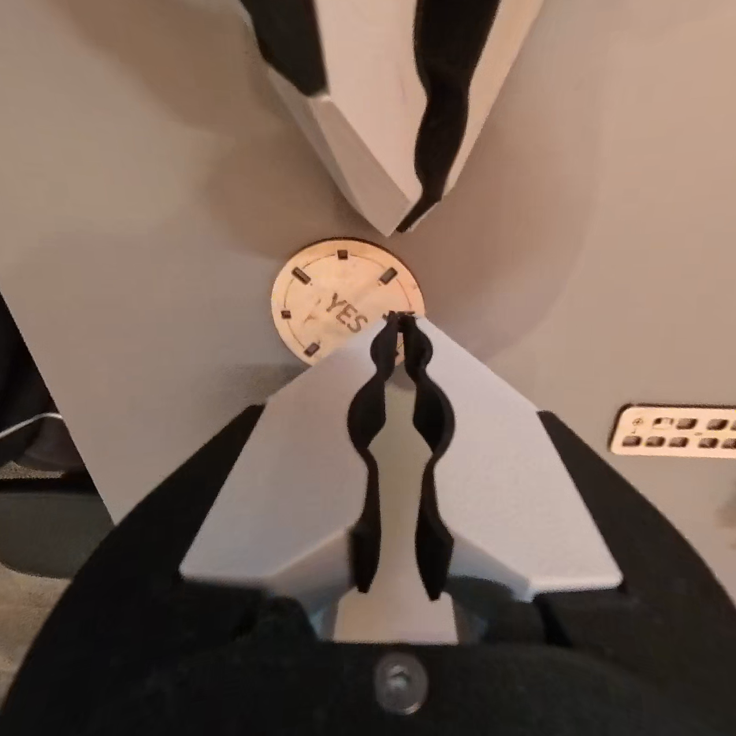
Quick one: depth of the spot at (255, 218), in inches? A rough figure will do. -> About 6 in from the camera.
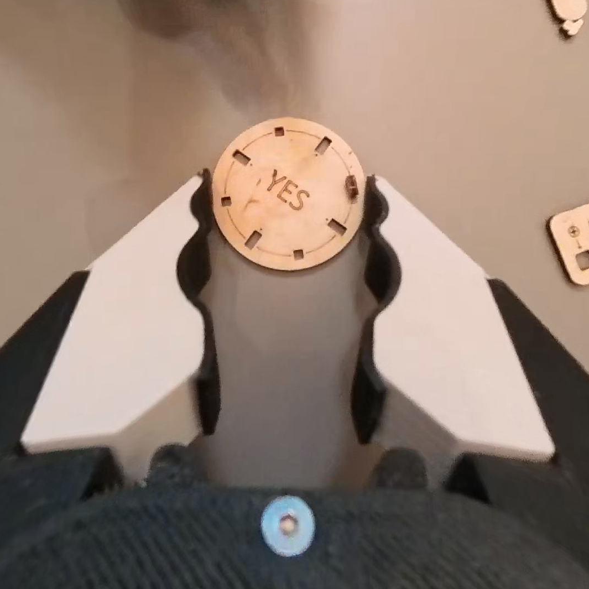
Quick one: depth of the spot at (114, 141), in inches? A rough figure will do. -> About 6 in from the camera.
